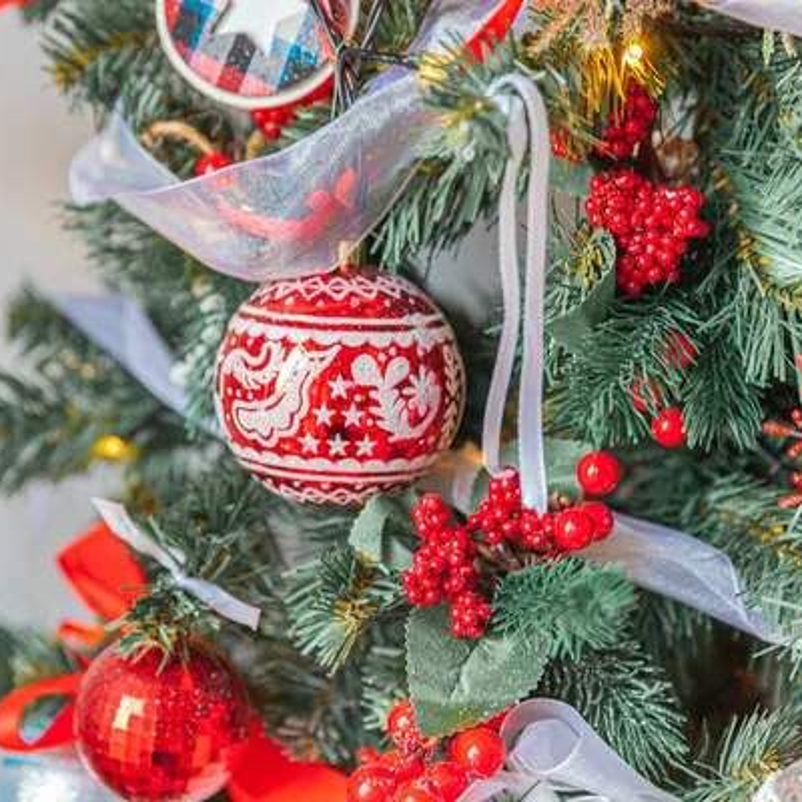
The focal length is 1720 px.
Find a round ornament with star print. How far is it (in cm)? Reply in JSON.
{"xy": [339, 385], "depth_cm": 55.8}
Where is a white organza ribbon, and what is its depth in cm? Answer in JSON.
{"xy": [514, 291], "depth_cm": 52.1}
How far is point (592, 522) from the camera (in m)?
0.55
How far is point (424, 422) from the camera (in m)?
0.57
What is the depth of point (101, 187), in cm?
61.9
